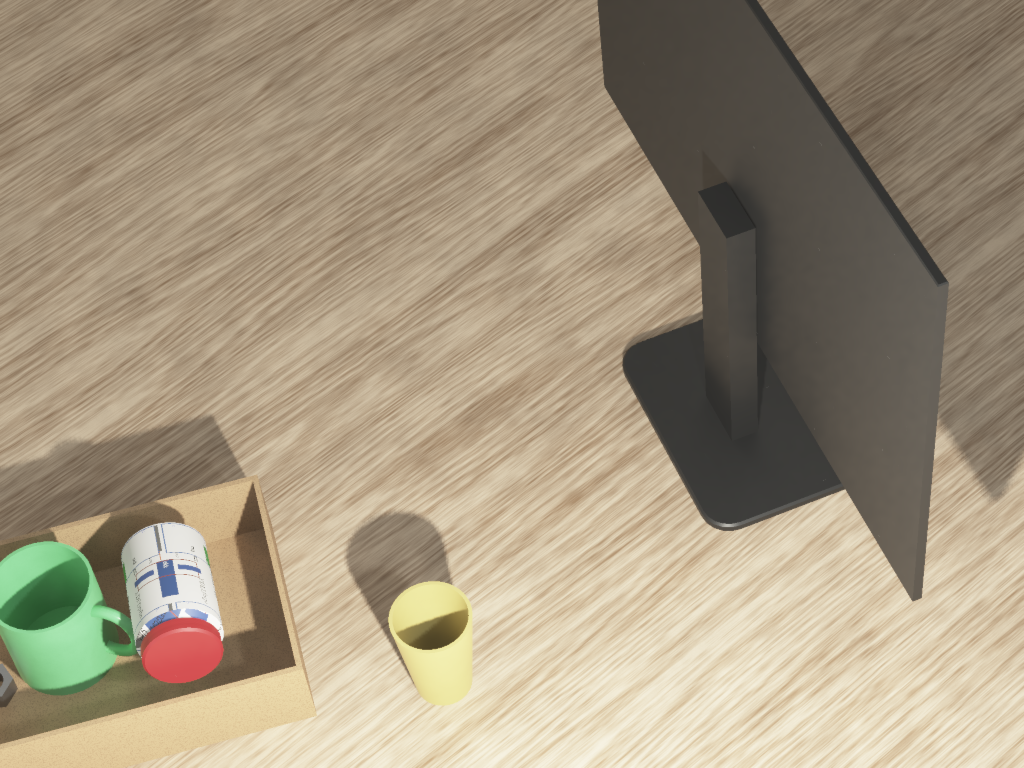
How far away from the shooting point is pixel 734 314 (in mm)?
1974

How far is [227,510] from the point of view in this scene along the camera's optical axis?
2072 mm

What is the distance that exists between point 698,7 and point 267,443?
1.940ft

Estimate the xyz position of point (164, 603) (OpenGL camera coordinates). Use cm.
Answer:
(-27.7, -17.5, -192.8)

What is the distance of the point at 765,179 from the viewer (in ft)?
6.017

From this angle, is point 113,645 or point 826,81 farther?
point 826,81

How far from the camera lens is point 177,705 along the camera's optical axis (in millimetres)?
1925

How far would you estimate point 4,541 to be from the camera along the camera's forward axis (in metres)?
2.032

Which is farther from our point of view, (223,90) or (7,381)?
(223,90)

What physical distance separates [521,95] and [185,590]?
701 millimetres

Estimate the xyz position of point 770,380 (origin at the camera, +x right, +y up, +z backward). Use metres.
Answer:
(0.230, 0.003, -2.146)

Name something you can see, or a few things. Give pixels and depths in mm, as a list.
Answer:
- mug [48, 600]: 2056 mm
- cup [434, 629]: 1981 mm

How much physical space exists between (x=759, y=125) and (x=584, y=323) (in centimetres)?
45.4

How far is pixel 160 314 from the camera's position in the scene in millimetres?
2269

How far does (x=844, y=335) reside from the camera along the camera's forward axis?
178.1 cm

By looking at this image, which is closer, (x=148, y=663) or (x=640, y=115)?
(x=148, y=663)

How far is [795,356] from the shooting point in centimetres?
192.4

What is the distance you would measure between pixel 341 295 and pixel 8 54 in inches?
19.87
